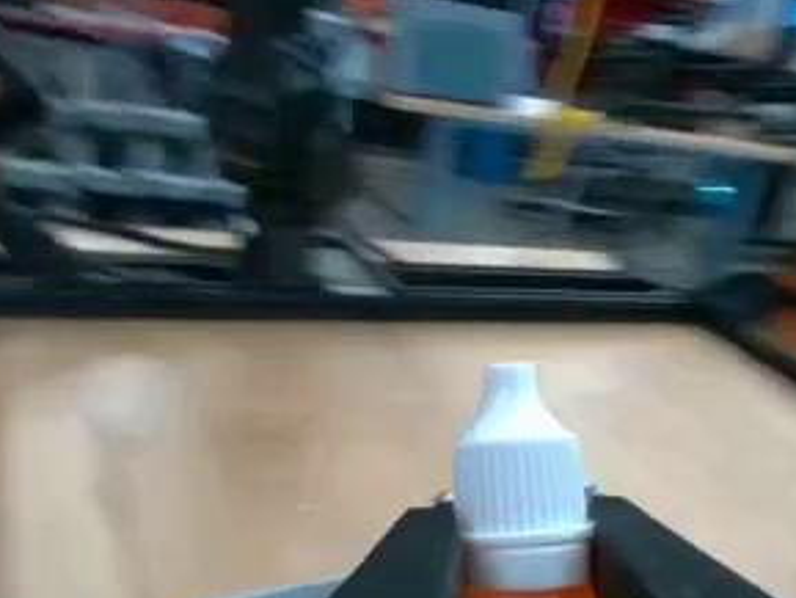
<question>Suppose the picture is rotated 270 degrees clockwise. Is the white cap located at (519, 453) then in the top or bottom half?</question>
<answer>Top</answer>
<question>If the image is split into two equal columns numbered 0 and 1 from the left, which holds the white cap located at (519, 453), column 0 or column 1?</question>
<answer>Column 1</answer>
